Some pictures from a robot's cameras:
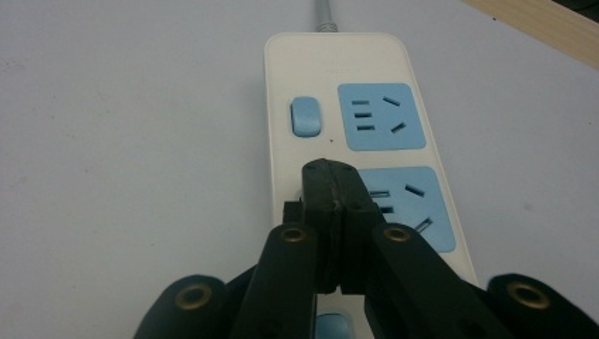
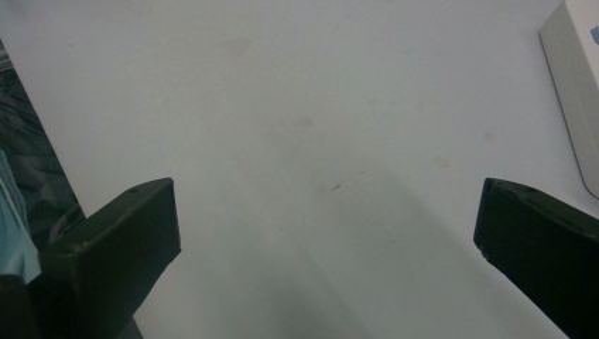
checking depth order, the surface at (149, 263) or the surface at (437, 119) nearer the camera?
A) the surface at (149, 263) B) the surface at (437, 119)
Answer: A
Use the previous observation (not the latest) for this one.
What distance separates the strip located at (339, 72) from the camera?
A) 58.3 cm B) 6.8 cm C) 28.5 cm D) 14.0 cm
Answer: D
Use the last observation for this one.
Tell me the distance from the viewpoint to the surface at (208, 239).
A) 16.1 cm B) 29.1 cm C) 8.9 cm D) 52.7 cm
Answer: A
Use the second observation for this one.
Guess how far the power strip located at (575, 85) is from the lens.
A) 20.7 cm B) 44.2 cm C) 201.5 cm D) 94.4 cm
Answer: A
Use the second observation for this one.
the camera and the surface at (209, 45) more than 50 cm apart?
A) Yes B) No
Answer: B
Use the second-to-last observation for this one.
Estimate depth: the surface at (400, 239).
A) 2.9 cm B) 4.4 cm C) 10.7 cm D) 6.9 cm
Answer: D
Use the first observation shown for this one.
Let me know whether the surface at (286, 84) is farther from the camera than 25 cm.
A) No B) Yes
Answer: A
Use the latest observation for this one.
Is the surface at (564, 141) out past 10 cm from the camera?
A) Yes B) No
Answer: A
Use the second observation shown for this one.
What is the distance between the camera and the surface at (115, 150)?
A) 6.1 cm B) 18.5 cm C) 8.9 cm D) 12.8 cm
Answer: B
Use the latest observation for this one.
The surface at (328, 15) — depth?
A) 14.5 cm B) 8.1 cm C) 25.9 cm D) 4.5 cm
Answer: C
